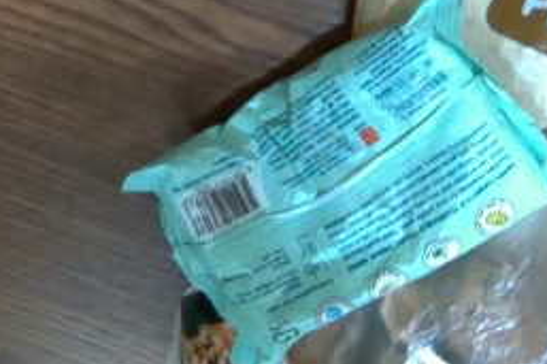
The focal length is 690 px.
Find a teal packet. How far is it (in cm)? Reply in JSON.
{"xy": [382, 160], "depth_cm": 21.3}
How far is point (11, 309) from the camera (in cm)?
28.5
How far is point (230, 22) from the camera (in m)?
0.257
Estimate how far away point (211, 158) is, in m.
0.225
